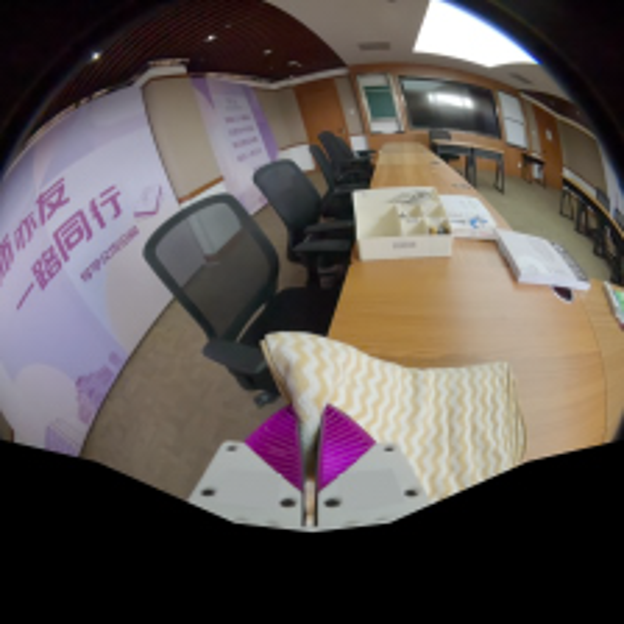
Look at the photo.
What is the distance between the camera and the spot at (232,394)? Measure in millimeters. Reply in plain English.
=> From where the picture was taken, the spot at (232,394) is about 1235 millimeters away.
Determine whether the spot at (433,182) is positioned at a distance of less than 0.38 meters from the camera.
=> no
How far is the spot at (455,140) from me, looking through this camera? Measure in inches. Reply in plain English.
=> Along the camera's viewing axis, the spot at (455,140) is 136.9 inches out.
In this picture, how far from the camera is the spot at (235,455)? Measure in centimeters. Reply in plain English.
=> From the lens, the spot at (235,455) is about 8.5 centimeters away.
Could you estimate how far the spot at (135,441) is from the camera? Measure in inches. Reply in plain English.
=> Looking through the camera, the spot at (135,441) is about 41.3 inches away.
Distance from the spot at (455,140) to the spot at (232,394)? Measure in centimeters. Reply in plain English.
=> The estimated distance from the spot at (455,140) to the spot at (232,394) is 581.3 centimeters.
